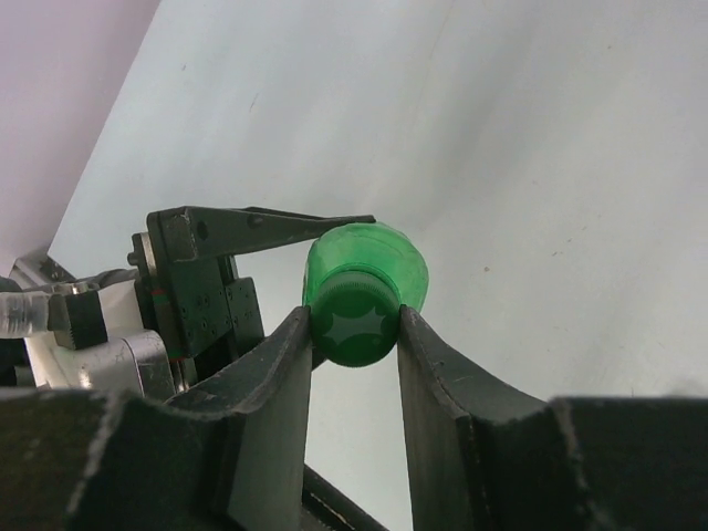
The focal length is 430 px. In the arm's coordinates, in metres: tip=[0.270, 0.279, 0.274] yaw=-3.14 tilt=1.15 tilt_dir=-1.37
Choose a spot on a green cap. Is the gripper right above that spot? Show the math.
Green cap: at (355, 304)
Where the gripper would land: (355, 317)
Gap right in the picture ≈ 0.007 m
Gap up in the picture ≈ 0.002 m
Picture right, in the arm's axes = (cos(yaw), sin(yaw)) = (cos(-3.14), sin(-3.14)) = (-1.000, -0.002)
Picture up, in the arm's axes = (-sin(yaw), cos(yaw)) = (0.002, -1.000)
Move = gap right * picture right + gap up * picture up = 0.007 * (-1.000, -0.002) + 0.002 * (0.002, -1.000) = (-0.007, -0.002) m
Target = tip + move = (0.270, 0.279) + (-0.007, -0.002) = (0.263, 0.277) m
Length of the move = sqrt((-0.007)^2 + (-0.002)^2) = 0.007 m
Lined up (within 0.02 m)? 0.007 < 0.02, so yes
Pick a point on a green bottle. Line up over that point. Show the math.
Green bottle: at (365, 270)
Where the gripper would land: (355, 317)
Gap right in the picture ≈ 0.007 m
Gap up in the picture ≈ 0.014 m
Picture right, in the arm's axes = (cos(yaw), sin(yaw)) = (cos(-3.14), sin(-3.14)) = (-1.000, -0.002)
Picture up, in the arm's axes = (-sin(yaw), cos(yaw)) = (0.002, -1.000)
Move = gap right * picture right + gap up * picture up = 0.007 * (-1.000, -0.002) + 0.014 * (0.002, -1.000) = (-0.007, -0.014) m
Target = tip + move = (0.270, 0.279) + (-0.007, -0.014) = (0.263, 0.265) m
Length of the move = sqrt((-0.007)^2 + (-0.014)^2) = 0.016 m
Lined up before moving (within 0.02 m)? 0.016 < 0.02, so yes
